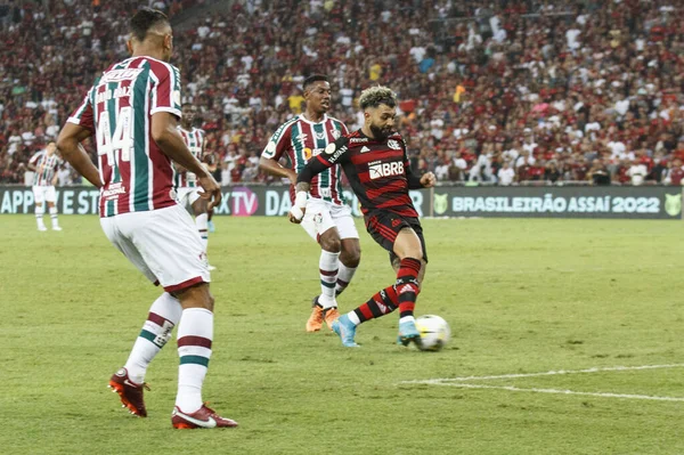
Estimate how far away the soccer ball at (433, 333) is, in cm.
1039.1
